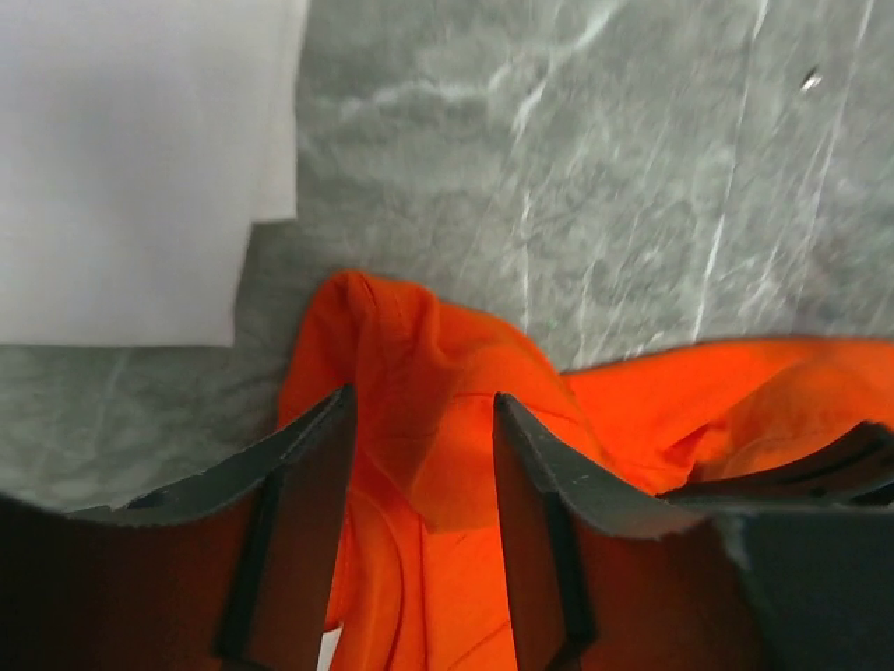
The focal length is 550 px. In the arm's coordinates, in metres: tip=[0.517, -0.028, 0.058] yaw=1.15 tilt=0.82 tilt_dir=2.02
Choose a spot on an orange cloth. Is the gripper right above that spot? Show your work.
Orange cloth: at (728, 408)
Going straight down, the gripper lands at: (383, 378)
Error right in the image ≈ 0.206 m
Error up in the image ≈ -0.059 m
Image right, in the arm's axes = (cos(yaw), sin(yaw)) = (cos(1.15), sin(1.15)) = (0.408, 0.913)
Image up, in the arm's axes = (-sin(yaw), cos(yaw)) = (-0.913, 0.408)
Move = error right × image right + error up × image up = 0.206 × (0.408, 0.913) + (-0.059) × (-0.913, 0.408) = (0.138, 0.164) m
Goal = tip + move = (0.517, -0.028) + (0.138, 0.164) = (0.655, 0.136) m
Distance to move = √(0.138² + 0.164²) = 0.214 m
Lined up (within 0.02 m)? 0.214 ≥ 0.02, so no
